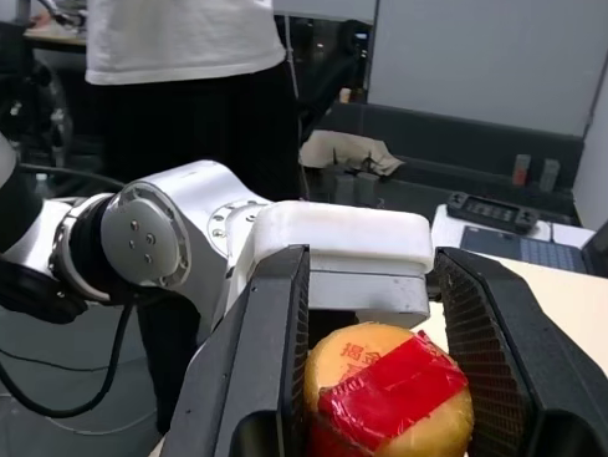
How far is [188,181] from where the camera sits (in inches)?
9.03

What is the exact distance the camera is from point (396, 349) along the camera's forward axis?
0.079 meters

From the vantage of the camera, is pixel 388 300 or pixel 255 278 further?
pixel 388 300

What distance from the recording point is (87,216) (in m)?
0.276

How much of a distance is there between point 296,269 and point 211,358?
19 millimetres

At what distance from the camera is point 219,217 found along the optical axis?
22.0 centimetres

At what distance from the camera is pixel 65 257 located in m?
0.279

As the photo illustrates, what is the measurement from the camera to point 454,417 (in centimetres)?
6.9

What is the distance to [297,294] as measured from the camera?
2.84 inches

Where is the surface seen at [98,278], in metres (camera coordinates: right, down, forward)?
(-0.115, 0.028, 0.278)

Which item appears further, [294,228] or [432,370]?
[294,228]

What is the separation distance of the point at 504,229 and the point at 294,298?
0.994 meters

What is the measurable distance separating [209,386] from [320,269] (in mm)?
49

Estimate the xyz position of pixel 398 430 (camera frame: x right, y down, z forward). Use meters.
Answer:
(0.014, 0.029, 0.070)

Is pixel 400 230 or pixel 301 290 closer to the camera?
pixel 301 290

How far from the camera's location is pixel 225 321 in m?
0.070

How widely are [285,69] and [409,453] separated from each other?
0.889 meters
